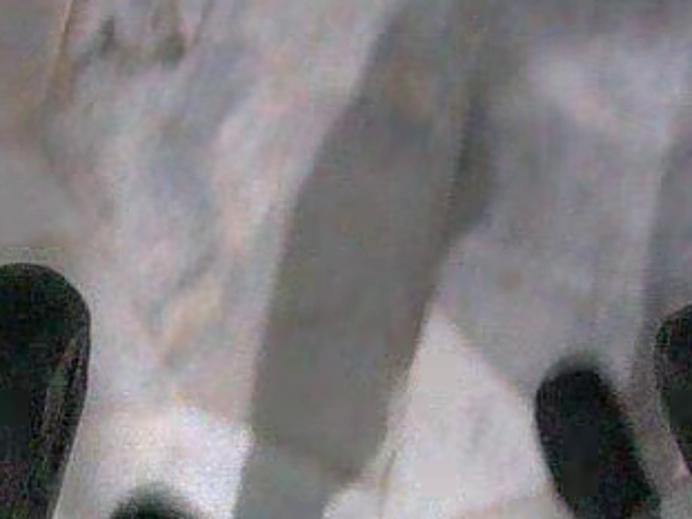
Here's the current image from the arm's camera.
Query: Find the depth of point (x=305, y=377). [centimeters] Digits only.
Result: 65.7
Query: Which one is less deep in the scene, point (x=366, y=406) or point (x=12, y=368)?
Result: point (x=12, y=368)
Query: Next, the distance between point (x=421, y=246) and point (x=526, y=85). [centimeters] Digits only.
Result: 14.4
